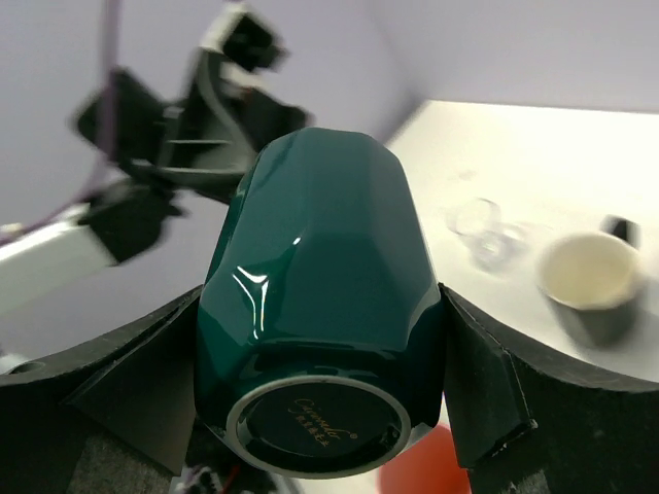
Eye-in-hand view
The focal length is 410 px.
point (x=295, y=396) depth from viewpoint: 10 centimetres
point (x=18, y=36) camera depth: 56 centimetres
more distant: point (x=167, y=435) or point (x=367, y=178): point (x=367, y=178)
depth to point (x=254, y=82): 35 centimetres
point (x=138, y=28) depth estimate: 63 centimetres
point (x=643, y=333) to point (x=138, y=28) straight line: 79 centimetres
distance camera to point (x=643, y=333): 41 centimetres
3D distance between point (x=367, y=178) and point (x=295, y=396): 8 centimetres
